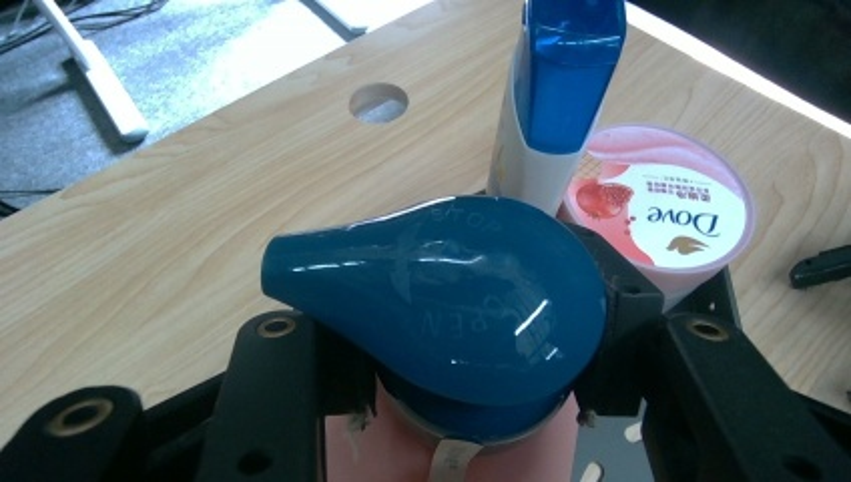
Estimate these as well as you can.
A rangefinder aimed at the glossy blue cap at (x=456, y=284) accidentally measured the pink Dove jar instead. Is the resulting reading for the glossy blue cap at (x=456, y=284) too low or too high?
too high
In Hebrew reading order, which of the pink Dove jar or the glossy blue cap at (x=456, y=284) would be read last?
the glossy blue cap
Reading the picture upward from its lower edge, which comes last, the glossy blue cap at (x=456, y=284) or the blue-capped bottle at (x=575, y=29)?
the blue-capped bottle
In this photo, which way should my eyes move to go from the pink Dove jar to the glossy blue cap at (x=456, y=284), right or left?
left
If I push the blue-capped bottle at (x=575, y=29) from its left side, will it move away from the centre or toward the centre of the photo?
away from the centre
